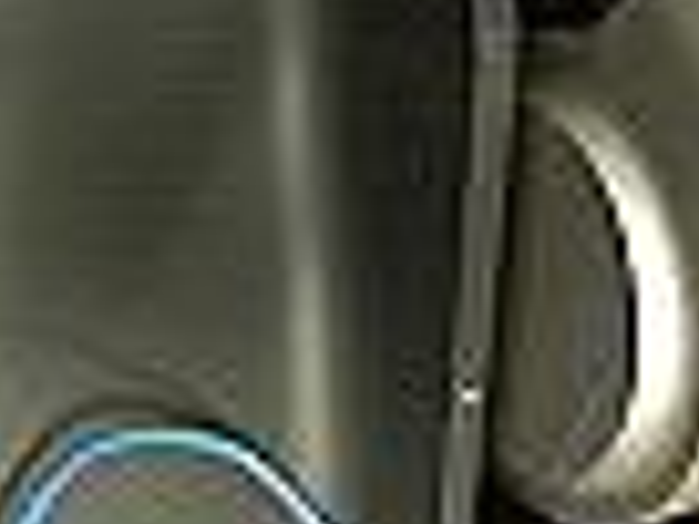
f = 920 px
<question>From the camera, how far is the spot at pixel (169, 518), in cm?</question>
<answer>Depth: 25.9 cm.</answer>
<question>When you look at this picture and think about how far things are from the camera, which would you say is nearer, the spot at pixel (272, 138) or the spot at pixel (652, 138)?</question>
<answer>The spot at pixel (652, 138), by the look of it.</answer>
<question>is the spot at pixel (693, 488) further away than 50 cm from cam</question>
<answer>No.</answer>
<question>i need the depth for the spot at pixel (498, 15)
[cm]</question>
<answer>Close to 21.0 cm.</answer>
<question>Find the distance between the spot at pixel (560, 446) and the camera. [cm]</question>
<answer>Somewhere near 22.9 cm.</answer>
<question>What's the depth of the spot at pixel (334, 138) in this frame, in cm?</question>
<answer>The camera is 24.1 cm from the spot at pixel (334, 138).</answer>
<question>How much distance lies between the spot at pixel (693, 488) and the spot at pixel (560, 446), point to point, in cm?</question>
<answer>The distance is about 3.2 cm.</answer>
